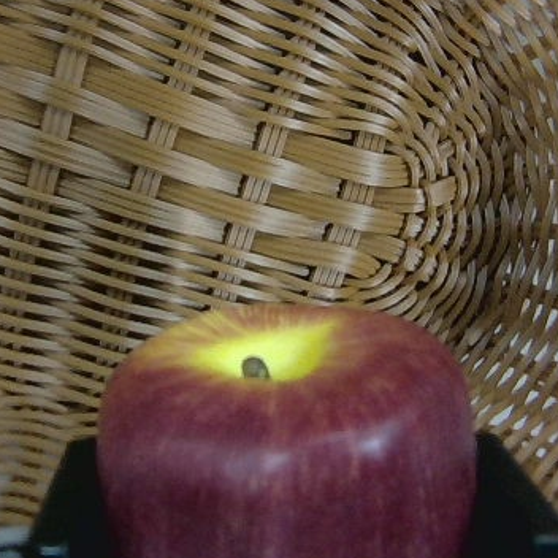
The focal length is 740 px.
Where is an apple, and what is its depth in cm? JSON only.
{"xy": [287, 443], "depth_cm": 11.0}
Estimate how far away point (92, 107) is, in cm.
23.1
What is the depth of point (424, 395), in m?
0.12
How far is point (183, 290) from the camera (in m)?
0.24
